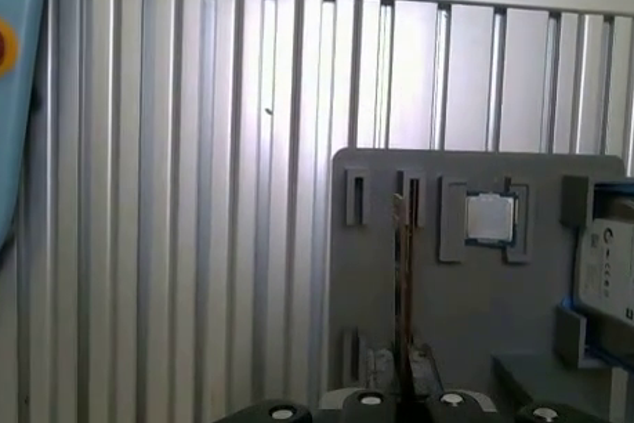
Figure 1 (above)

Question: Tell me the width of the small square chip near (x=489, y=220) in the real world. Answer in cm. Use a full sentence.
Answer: A gripper closing on the small square chip near (x=489, y=220) needs an opening of about 3.2 centimetres.

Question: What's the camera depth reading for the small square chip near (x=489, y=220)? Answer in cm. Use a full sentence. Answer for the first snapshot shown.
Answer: Relative to the camera, the small square chip near (x=489, y=220) sits at a depth of 37.0 centimetres.

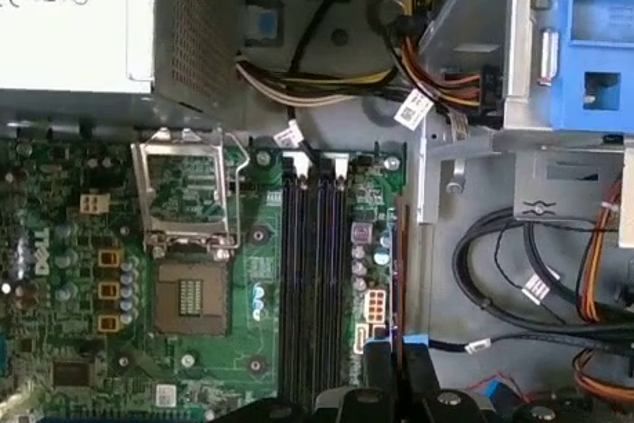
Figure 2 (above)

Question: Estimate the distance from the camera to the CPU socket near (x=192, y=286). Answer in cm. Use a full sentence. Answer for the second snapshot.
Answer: The depth of the CPU socket near (x=192, y=286) is 30.9 centimetres.

